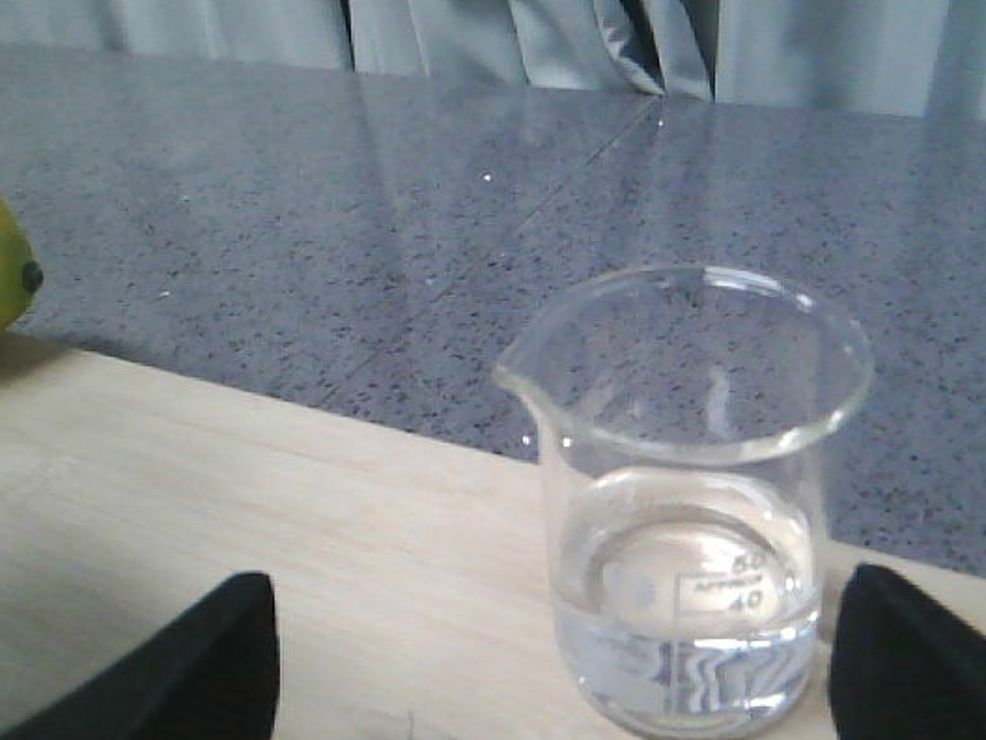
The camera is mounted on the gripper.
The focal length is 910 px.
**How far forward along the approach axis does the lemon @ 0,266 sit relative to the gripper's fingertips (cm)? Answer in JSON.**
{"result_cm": 13.4}

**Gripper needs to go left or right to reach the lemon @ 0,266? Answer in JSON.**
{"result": "left"}

